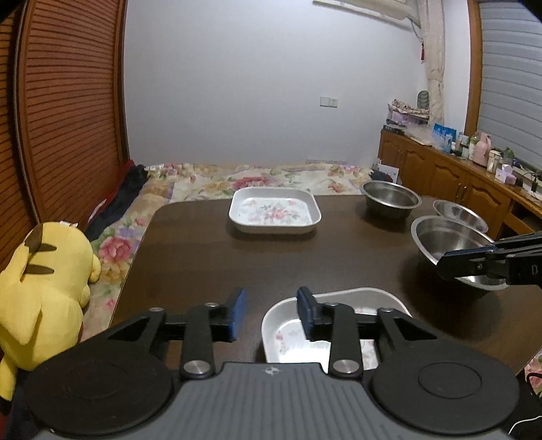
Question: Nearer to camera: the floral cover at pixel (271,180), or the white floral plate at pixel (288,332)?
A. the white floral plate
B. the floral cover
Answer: A

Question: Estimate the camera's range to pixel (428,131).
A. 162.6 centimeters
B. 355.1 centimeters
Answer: A

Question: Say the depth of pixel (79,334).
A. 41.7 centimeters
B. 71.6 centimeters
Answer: A

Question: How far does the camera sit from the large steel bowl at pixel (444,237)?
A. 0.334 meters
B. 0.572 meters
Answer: A

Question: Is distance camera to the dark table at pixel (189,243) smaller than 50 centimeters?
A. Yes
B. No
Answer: A

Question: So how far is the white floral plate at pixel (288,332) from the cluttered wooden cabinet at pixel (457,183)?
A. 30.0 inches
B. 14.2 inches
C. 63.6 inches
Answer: C

